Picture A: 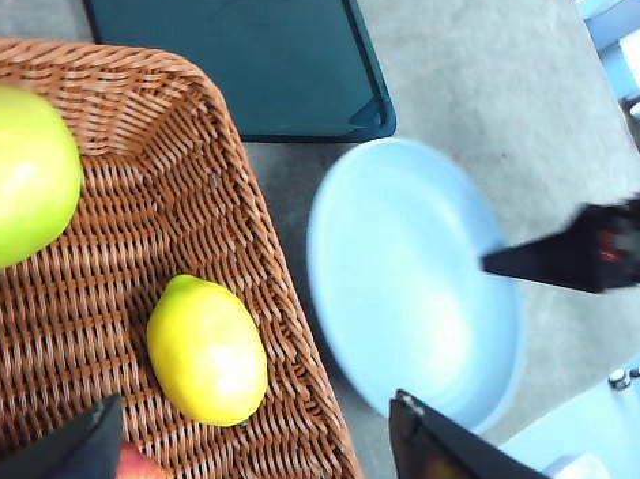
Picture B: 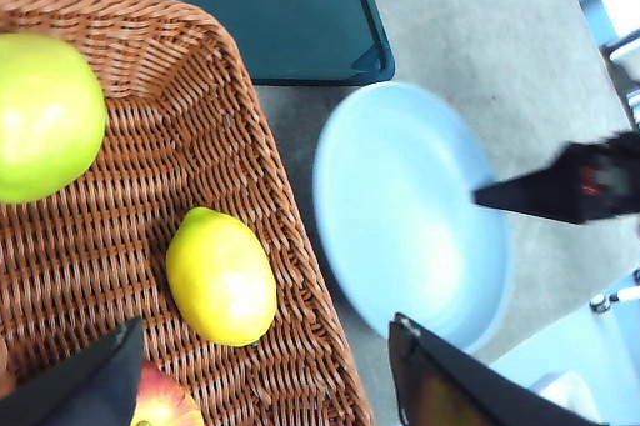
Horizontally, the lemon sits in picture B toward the left.
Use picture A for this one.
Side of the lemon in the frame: left.
